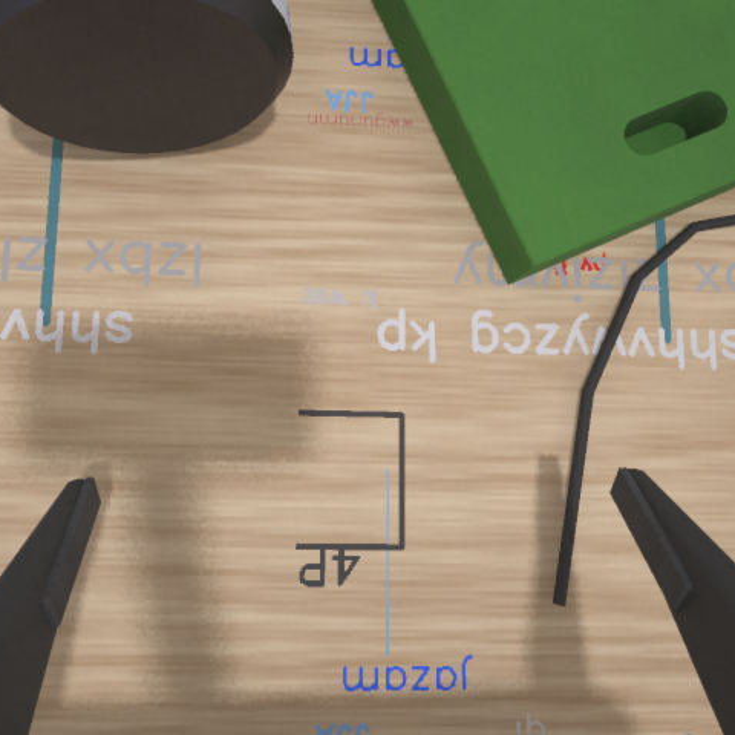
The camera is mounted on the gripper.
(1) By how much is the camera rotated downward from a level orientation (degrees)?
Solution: Around 79°
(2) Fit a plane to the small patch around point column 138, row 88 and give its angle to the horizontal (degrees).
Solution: Around 90°
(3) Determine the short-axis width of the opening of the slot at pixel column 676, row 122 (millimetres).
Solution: Around 10 mm
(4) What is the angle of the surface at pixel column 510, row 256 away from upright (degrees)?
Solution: Around 0°
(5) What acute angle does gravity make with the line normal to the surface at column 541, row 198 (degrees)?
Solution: Around 0°
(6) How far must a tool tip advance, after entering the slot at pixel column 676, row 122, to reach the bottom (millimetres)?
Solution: Around 16 mm
